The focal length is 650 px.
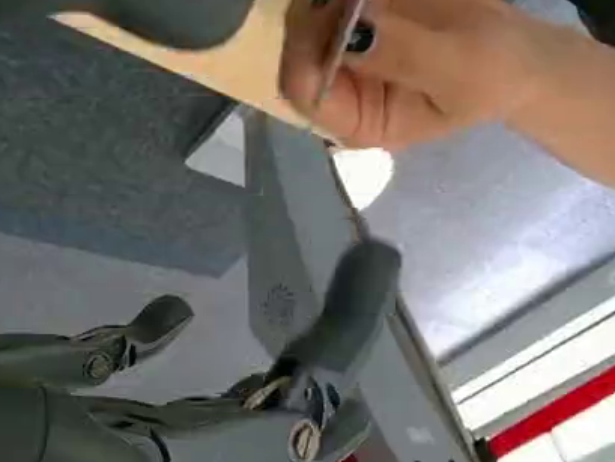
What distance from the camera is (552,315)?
311.2 centimetres

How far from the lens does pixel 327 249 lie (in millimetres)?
1382

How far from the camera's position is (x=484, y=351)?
3285mm

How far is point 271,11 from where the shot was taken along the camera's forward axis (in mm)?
467

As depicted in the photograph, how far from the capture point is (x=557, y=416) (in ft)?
4.275
